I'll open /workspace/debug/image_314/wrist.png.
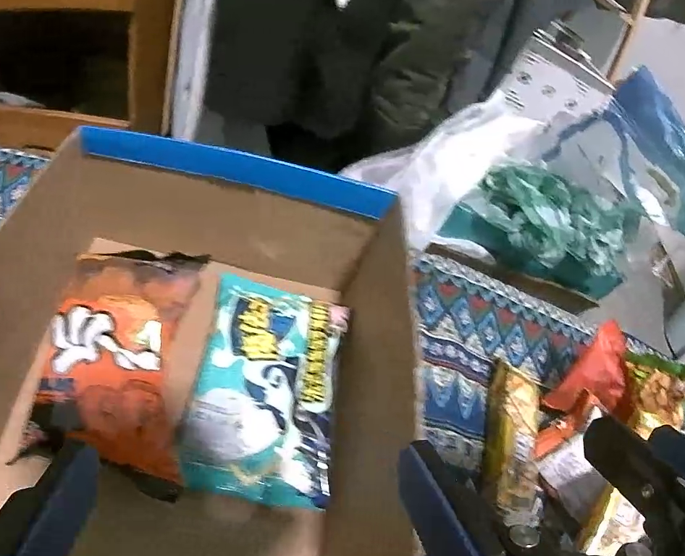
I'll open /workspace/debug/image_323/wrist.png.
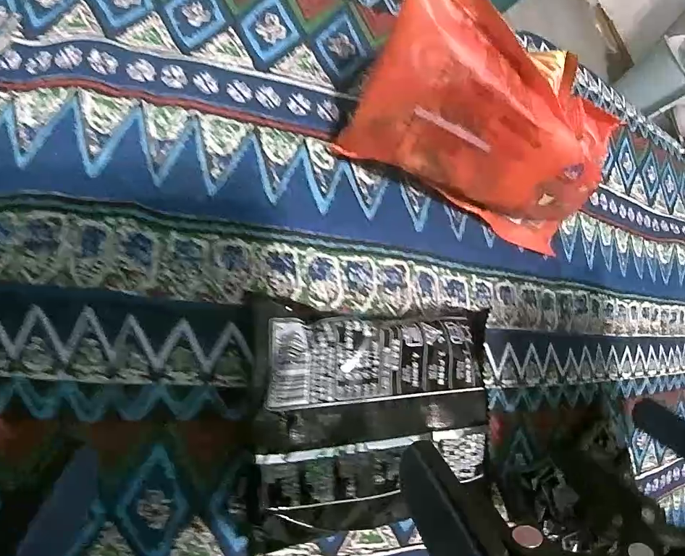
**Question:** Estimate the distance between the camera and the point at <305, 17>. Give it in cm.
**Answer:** Approx. 20 centimeters

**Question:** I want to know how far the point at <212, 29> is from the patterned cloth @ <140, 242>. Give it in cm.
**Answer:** Approx. 11 centimeters

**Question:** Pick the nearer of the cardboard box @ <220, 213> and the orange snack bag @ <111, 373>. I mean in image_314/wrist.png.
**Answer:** The orange snack bag

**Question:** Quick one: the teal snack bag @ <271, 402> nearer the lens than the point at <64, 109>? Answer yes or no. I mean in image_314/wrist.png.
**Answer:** Yes

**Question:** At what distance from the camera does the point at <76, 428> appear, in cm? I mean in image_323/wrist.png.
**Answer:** Approx. 11 centimeters

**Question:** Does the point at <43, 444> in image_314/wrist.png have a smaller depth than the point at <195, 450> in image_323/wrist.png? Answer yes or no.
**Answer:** No

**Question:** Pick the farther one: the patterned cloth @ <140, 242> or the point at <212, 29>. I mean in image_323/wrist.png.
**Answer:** The point at <212, 29>

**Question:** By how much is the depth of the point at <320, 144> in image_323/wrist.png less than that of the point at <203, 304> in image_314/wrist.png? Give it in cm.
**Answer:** 13 centimeters

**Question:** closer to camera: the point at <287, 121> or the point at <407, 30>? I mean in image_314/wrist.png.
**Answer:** The point at <407, 30>

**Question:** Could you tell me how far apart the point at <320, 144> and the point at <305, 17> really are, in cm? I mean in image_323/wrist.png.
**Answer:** Approx. 7 centimeters

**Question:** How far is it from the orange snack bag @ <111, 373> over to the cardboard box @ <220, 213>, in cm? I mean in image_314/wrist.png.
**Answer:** Approx. 14 centimeters

